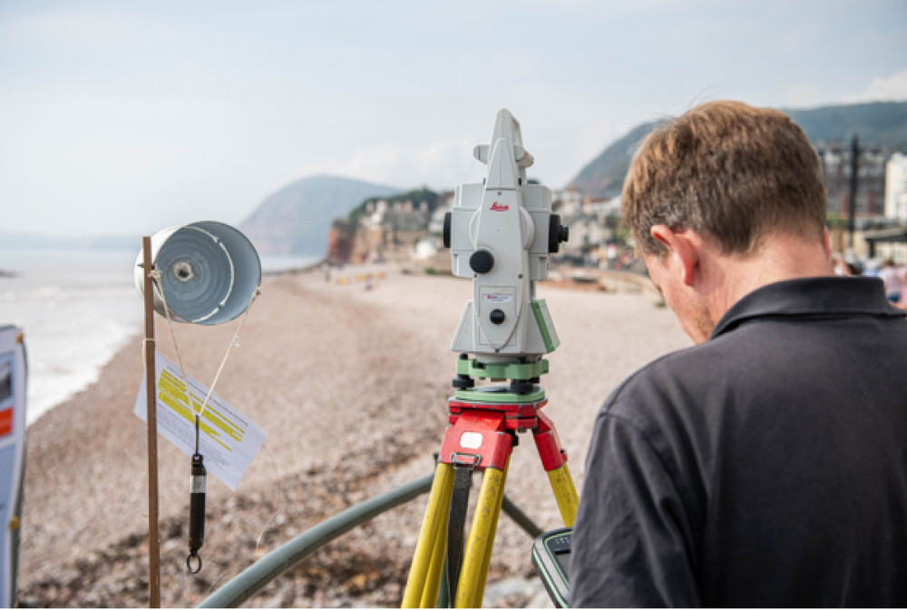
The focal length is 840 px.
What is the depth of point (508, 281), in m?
1.807
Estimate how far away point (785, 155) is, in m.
1.067
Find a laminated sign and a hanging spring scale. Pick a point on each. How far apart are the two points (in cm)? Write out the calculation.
Laminated sign: at (214, 425), depth ≈ 143.8 cm
Hanging spring scale: at (197, 506), depth ≈ 137.8 cm
Difference in the image plane ≈ 12.6 cm
Depth difference = 143.8 - 137.8 = 6.0 cm
Distance = √(difference in the image plane² + depth difference²) = √(12.6² + 6.0²) = 14.0 cm
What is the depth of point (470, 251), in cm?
184.3
